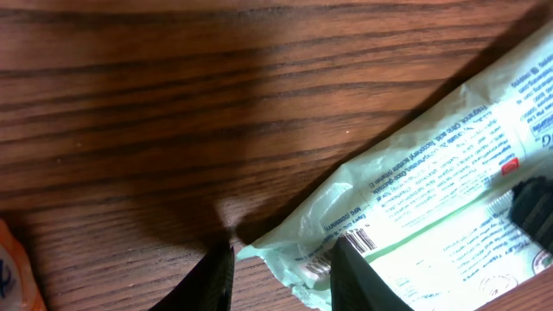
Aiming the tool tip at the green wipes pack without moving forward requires 4.6cm to the right and 1.8cm up.
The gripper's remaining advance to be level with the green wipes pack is 0.7cm.
